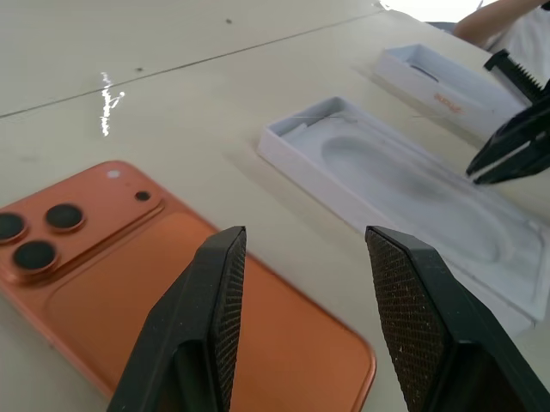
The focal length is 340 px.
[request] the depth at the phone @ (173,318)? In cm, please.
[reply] about 6.3 centimeters
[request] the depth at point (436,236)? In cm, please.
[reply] about 21.8 centimeters
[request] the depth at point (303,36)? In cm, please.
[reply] about 41.2 centimeters
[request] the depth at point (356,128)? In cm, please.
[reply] about 28.3 centimeters
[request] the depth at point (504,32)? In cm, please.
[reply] about 82.8 centimeters
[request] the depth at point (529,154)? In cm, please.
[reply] about 19.2 centimeters
